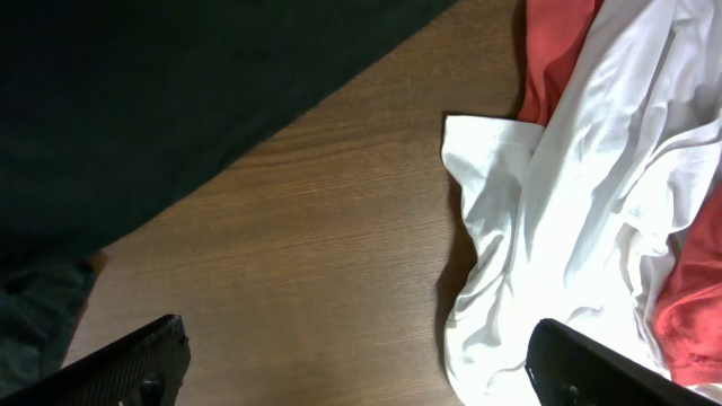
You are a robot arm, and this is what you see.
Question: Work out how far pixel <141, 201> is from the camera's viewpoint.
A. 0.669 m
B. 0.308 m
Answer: B

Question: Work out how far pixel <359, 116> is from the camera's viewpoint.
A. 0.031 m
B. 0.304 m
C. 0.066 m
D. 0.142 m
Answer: B

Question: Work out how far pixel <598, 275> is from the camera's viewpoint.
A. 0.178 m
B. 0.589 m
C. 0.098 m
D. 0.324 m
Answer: D

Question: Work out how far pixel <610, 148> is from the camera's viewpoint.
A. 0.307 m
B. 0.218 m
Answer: A

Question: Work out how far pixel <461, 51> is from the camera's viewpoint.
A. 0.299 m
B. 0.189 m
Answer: A

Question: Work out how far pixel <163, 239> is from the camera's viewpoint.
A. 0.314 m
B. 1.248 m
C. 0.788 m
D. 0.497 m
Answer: A

